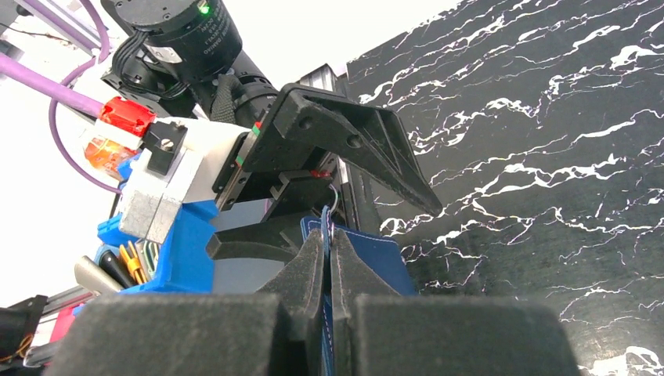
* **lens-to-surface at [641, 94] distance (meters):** 0.384
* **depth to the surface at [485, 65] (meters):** 0.508
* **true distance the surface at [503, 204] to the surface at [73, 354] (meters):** 0.437
